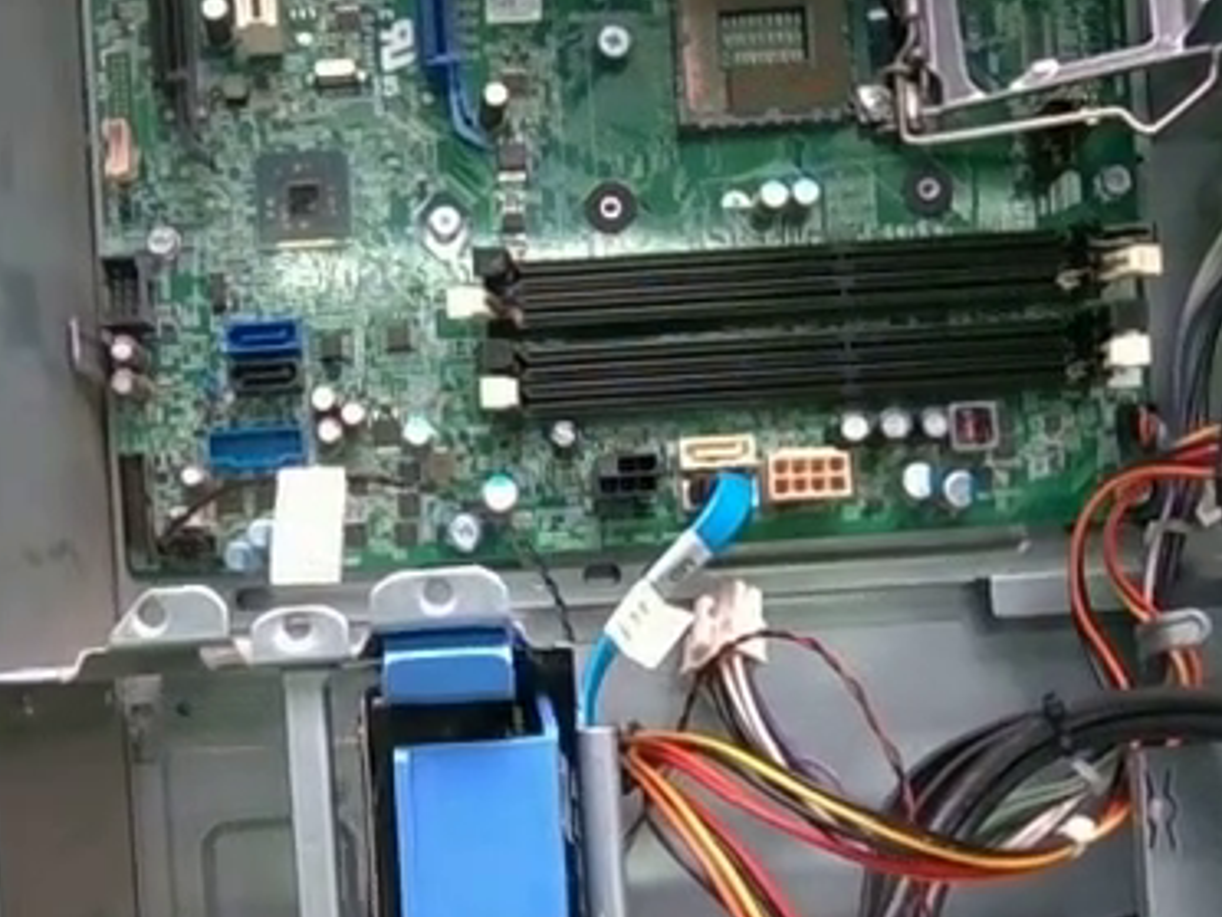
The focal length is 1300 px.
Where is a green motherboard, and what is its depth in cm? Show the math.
Position in the image: (316, 179)
Endpoints: (101, 212), (1139, 195)
Size in pixels = sqrt((1139 - 101)^2 + (212 - 195)^2) = 1038 px
Actual size ≈ 24.4 cm
Distance from the camera = focal length * actual size / size in pixels = 1300 * 24.4 / 1038 = 30.6 cm
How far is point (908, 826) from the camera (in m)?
0.251
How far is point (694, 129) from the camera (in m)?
0.304
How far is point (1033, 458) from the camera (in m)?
0.305
